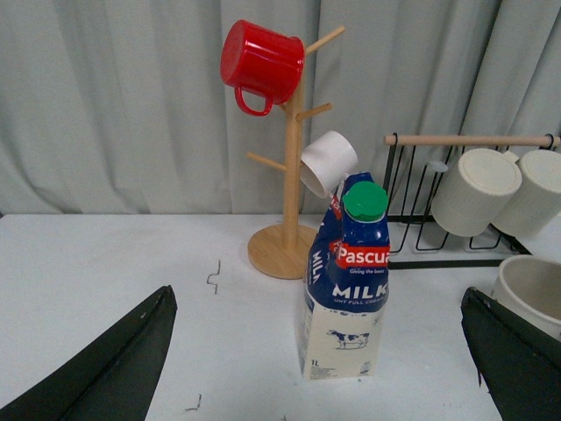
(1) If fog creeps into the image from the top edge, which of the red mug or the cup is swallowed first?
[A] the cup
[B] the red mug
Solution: [B]
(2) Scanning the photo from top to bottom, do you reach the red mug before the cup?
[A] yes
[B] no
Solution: [A]
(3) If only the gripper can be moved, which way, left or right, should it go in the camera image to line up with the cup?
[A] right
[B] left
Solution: [A]
